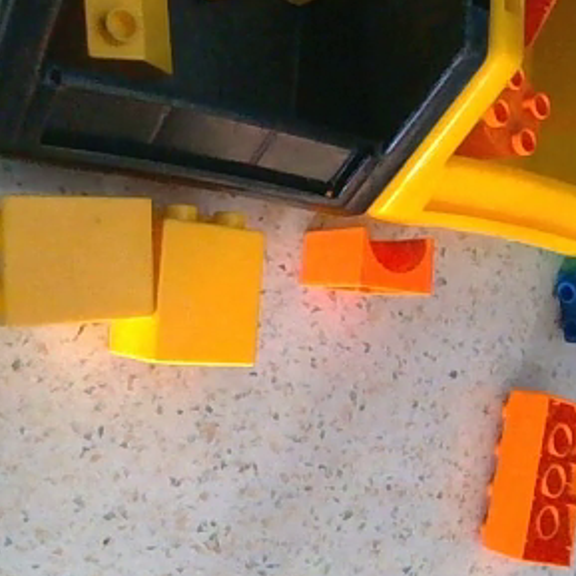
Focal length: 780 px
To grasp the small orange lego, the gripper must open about 0.7 inches.
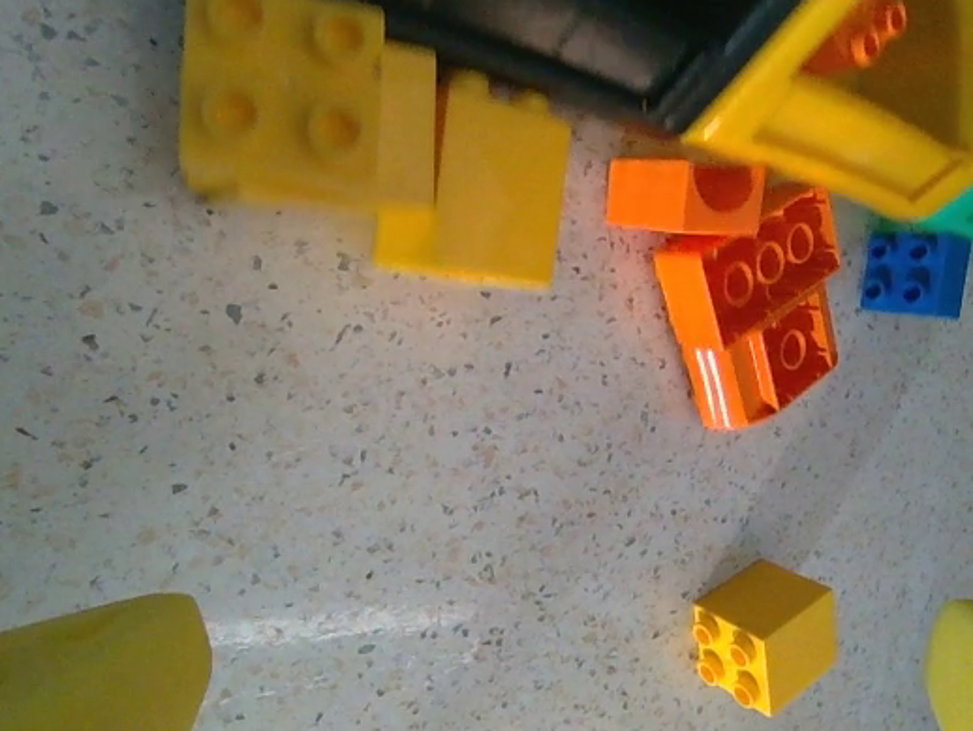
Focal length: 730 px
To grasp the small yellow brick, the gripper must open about 2.1 inches.
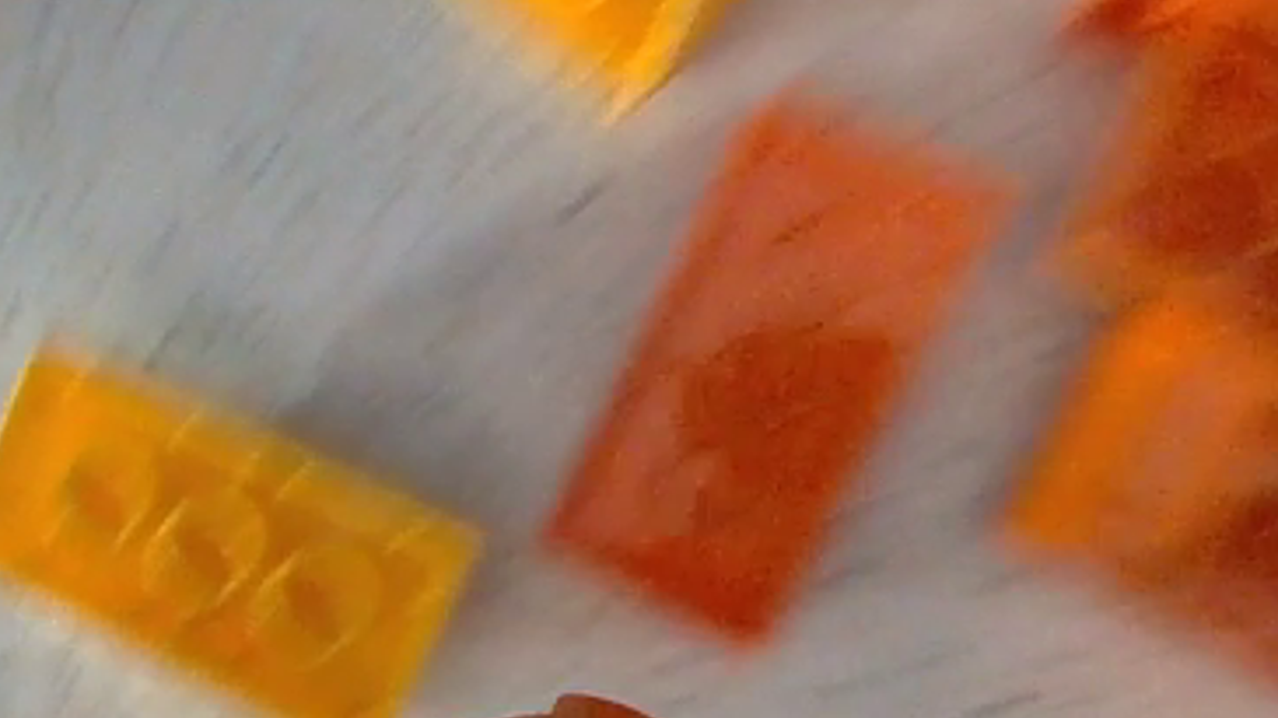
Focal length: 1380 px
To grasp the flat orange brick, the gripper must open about 1.2 inches.
